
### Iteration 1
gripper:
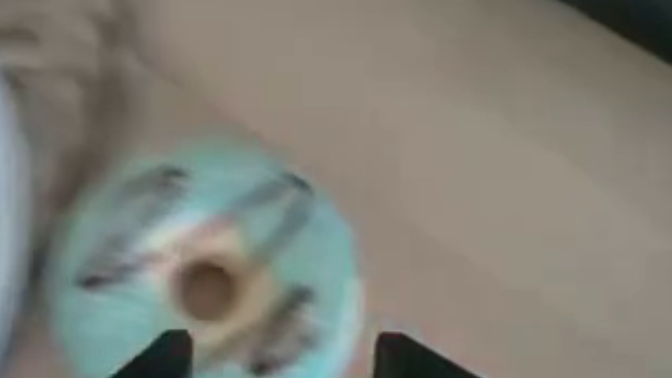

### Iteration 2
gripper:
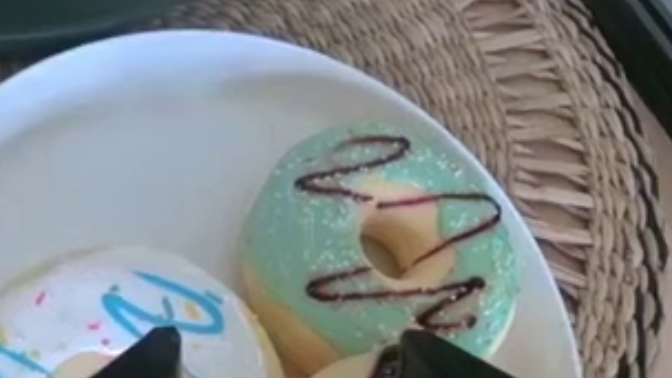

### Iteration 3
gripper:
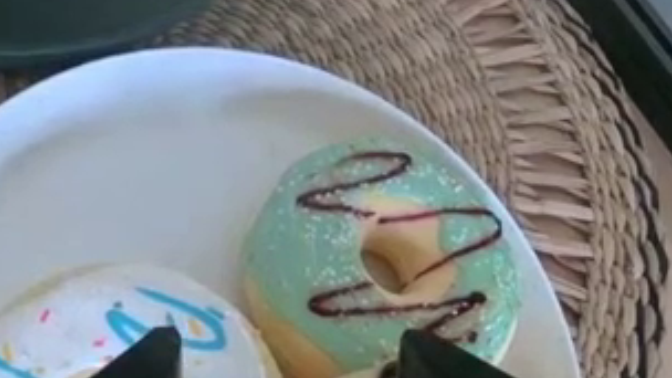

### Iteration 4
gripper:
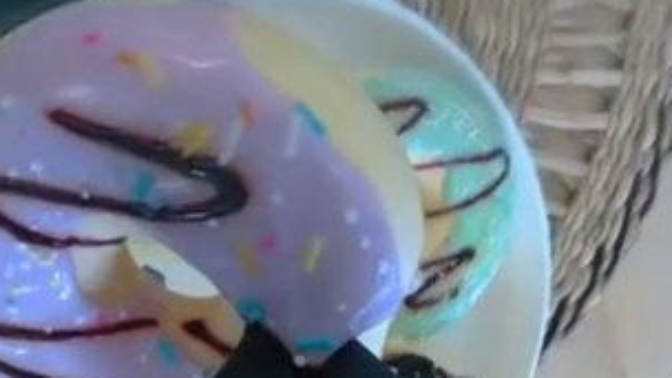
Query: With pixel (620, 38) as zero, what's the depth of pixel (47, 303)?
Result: -6.9 inches
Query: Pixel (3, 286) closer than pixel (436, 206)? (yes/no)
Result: Yes
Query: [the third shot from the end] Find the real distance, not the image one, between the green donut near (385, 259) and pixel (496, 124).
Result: 3.9 inches
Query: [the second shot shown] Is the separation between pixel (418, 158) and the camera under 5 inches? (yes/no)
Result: No
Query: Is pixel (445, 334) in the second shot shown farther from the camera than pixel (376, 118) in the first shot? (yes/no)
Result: No
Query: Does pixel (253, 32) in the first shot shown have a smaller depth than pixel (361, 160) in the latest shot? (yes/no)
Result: No
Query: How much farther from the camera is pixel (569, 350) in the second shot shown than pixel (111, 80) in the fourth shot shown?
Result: 5.1 inches
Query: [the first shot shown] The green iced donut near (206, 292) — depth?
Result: 7.1 inches
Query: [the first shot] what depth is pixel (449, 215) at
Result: 9.1 inches
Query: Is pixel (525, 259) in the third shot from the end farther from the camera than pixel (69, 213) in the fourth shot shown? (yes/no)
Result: Yes
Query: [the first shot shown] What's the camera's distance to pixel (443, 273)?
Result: 8.8 inches
